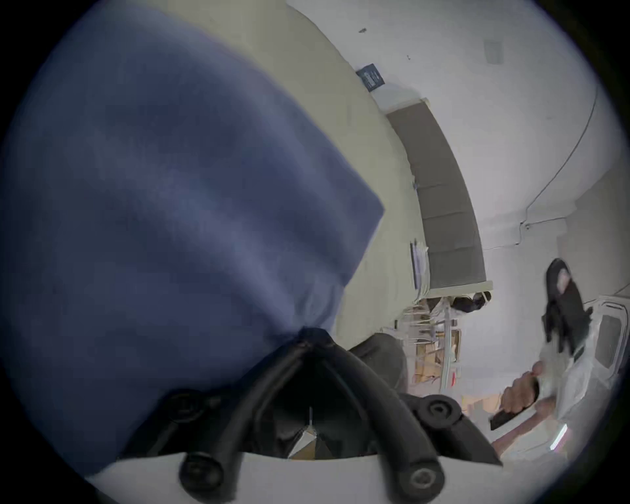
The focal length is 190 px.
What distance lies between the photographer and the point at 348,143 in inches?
10.19

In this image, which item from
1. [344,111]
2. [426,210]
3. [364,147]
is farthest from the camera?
[426,210]

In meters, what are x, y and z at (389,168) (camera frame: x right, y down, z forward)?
(0.202, -0.230, 0.450)

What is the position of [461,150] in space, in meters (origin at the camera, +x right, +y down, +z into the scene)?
(1.423, -0.998, 1.266)

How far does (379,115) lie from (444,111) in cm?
88.2

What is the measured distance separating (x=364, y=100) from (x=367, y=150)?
1.103 ft

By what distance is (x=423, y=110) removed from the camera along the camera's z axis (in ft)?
2.632

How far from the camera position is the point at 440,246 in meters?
0.728

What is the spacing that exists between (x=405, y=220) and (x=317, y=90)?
0.438 meters

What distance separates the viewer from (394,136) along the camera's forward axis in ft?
2.543

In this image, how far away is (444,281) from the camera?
2.322 ft

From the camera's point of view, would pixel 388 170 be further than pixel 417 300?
No

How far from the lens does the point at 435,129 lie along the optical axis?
76.1 cm

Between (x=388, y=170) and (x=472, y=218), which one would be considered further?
(x=472, y=218)

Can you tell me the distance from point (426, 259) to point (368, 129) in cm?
58.9

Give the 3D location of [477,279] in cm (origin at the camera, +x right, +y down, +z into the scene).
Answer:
(72.6, 12.0, 62.1)

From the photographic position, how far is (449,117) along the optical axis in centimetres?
94.1

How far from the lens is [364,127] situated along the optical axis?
346 mm

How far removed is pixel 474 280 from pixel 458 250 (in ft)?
0.516

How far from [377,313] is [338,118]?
1.079ft

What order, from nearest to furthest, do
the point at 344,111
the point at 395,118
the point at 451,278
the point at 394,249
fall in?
the point at 344,111
the point at 394,249
the point at 451,278
the point at 395,118

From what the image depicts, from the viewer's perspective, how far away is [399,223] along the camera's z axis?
17.67 inches

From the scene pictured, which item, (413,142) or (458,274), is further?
(413,142)
